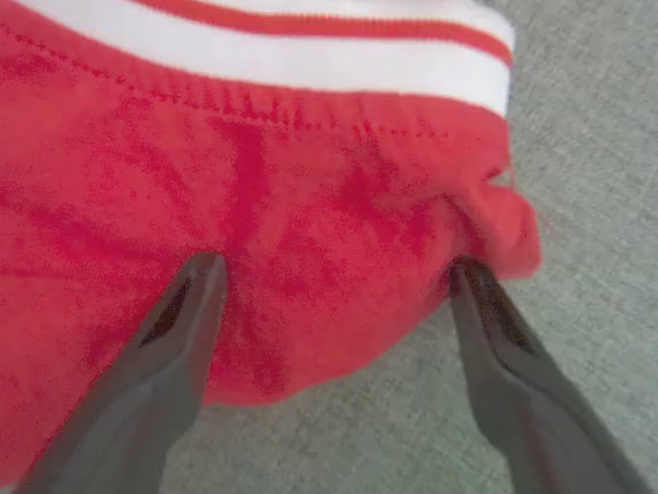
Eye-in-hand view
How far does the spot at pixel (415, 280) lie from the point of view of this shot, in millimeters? about 100 millimeters
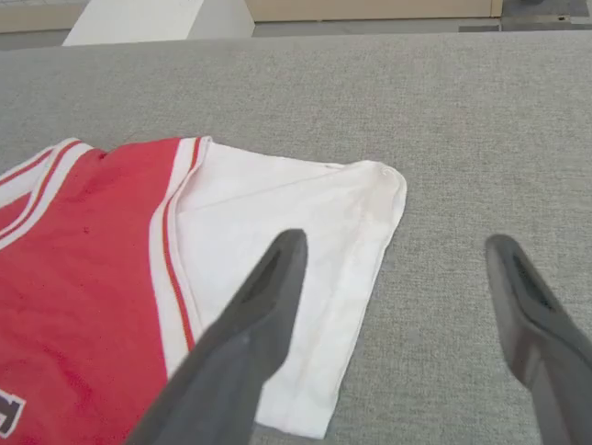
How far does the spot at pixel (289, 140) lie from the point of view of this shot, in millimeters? about 269 millimeters
